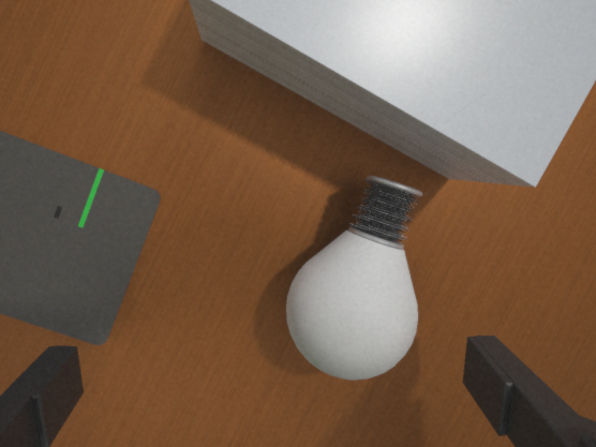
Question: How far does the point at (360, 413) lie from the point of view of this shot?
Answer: approximately 15.3 cm

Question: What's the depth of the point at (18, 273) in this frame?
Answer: approximately 13.0 cm

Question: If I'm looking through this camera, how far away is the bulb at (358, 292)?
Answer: approximately 11.0 cm

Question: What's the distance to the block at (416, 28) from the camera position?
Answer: approximately 9.4 cm

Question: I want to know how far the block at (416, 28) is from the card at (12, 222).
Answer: approximately 12.7 cm

